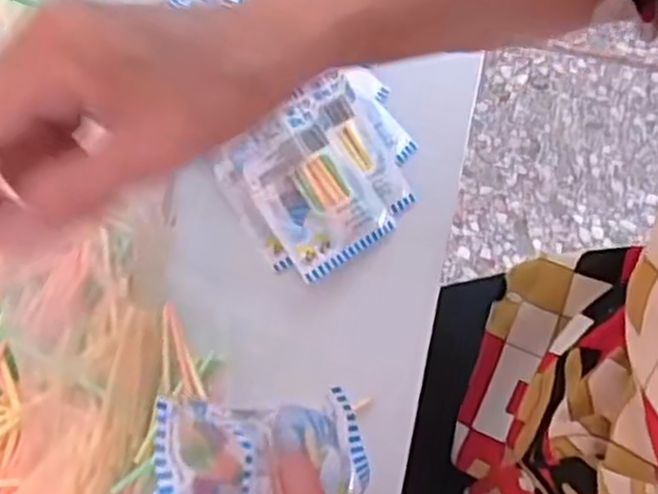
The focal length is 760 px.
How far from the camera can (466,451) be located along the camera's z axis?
1.693 ft

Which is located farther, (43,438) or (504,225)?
(504,225)

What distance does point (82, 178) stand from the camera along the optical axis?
24.3 cm

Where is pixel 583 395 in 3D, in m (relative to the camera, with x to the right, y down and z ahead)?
(0.128, 0.074, 0.388)

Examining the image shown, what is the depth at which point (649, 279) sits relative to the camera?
0.280 m

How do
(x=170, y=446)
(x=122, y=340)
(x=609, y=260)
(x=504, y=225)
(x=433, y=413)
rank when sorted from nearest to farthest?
(x=170, y=446) → (x=122, y=340) → (x=609, y=260) → (x=433, y=413) → (x=504, y=225)

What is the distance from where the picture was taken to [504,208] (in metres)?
1.193

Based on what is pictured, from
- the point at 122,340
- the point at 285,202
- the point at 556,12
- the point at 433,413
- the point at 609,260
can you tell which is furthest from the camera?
the point at 433,413

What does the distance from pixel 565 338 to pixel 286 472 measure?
25.5 centimetres

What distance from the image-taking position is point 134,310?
1.316 feet

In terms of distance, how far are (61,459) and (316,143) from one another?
21.6 cm

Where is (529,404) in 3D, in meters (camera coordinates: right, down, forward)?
(0.115, 0.090, 0.444)

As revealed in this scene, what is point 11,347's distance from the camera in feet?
1.224

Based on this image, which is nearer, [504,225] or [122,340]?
[122,340]

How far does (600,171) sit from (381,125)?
86.5 centimetres

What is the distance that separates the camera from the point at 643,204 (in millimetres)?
1213

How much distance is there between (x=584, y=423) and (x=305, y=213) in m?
0.185

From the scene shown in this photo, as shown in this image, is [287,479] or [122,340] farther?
[122,340]

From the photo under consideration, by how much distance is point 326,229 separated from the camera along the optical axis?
1.427 ft

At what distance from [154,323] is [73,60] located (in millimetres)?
209

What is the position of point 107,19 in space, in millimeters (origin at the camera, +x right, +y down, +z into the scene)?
(-69, -71, 230)

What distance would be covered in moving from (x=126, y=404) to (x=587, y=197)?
98.7 centimetres

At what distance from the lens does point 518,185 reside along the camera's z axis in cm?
121.2
